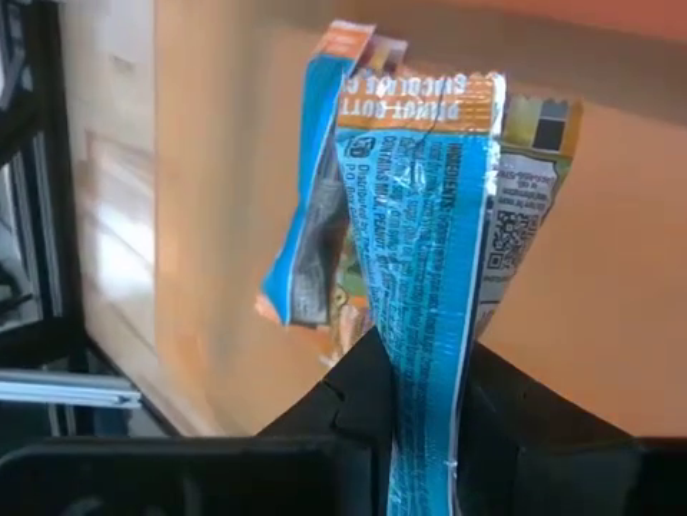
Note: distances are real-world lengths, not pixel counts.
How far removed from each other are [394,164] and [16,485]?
0.06 metres

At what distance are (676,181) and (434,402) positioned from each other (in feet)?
0.34

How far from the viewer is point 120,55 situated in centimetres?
30.8

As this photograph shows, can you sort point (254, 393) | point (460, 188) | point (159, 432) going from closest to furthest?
point (460, 188) < point (254, 393) < point (159, 432)

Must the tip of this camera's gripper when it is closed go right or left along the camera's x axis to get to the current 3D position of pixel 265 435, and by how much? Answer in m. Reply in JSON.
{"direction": "left", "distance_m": 0.026}

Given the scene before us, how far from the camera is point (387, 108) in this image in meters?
0.07

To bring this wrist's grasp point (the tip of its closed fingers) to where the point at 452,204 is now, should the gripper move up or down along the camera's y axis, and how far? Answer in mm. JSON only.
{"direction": "up", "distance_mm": 27}

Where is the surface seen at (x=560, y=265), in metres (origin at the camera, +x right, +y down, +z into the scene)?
(0.073, 0.003, 0.152)

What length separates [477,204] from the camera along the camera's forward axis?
0.218 feet

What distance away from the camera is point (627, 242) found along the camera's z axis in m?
0.14

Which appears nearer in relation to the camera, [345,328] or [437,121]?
[437,121]

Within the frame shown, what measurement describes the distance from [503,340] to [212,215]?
0.18 m

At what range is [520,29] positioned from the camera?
0.14m

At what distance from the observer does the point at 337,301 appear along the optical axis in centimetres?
19.6

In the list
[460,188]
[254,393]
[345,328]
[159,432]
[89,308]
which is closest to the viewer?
[460,188]

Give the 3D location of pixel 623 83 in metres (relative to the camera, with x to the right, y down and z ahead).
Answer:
(0.080, -0.050, 0.128)

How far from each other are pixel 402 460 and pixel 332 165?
0.12 m

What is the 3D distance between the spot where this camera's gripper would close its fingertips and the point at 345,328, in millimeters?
89

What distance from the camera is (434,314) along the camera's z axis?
0.240 ft

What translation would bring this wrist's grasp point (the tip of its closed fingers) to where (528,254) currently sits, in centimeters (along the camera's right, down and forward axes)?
(4.8, -2.0, 5.0)

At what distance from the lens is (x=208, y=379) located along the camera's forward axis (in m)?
0.33

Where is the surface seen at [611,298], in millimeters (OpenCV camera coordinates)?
(86, 13, 143)

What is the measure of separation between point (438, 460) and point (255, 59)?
204mm

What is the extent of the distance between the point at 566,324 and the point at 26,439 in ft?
2.11

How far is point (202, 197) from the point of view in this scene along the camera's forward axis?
0.925 feet

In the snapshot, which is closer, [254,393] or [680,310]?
[680,310]

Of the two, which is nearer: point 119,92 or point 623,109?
point 623,109
